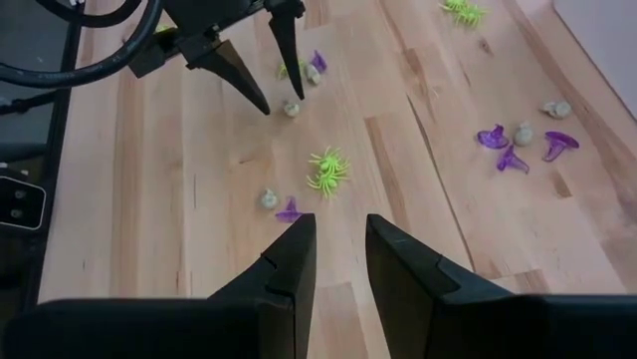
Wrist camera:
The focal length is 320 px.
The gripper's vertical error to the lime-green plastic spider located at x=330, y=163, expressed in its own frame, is 3 centimeters down.
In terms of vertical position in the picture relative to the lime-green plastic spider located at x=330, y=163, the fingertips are further down.
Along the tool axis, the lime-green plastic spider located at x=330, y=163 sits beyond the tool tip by 17 centimeters.
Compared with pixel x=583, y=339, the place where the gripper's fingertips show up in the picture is higher.
